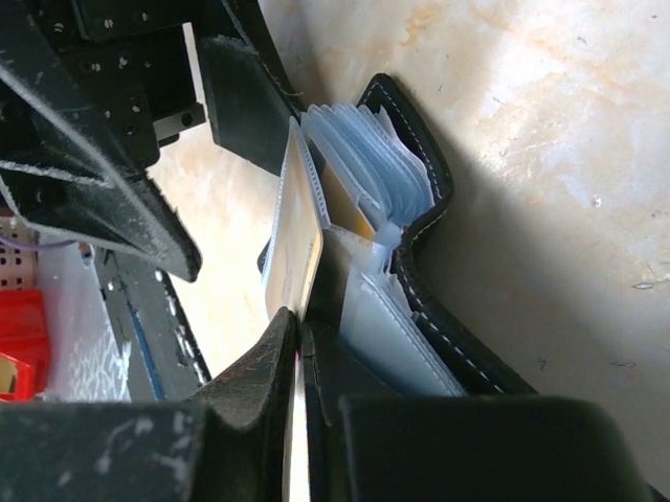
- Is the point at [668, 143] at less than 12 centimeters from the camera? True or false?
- true
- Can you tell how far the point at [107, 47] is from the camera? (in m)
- 0.161 meters
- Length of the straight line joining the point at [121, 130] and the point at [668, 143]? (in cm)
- 17.5 centimeters
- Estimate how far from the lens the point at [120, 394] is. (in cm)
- 37.9 centimeters
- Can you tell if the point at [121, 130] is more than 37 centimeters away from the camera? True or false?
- false
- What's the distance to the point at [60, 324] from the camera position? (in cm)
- 61.0 centimeters
